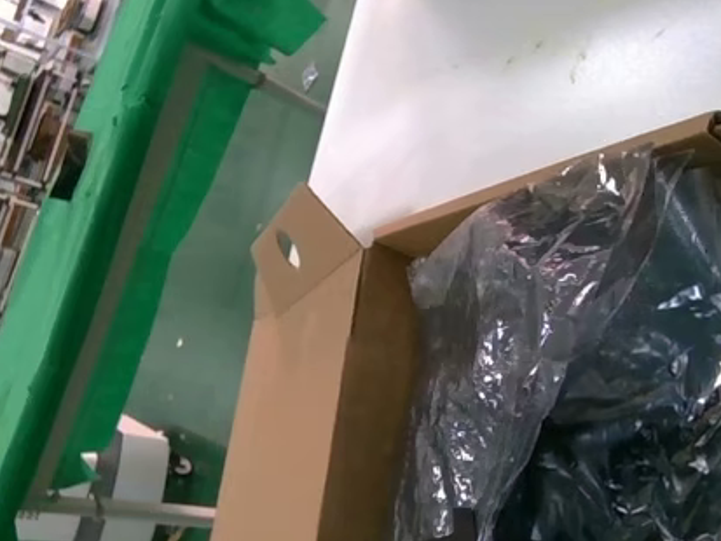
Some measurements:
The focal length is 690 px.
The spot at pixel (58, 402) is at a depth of 45.4 in.
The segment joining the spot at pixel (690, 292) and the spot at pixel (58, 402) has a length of 44.8 in.
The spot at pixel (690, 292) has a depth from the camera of 8.0 in.
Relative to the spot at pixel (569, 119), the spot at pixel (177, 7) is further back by 31.4 in.
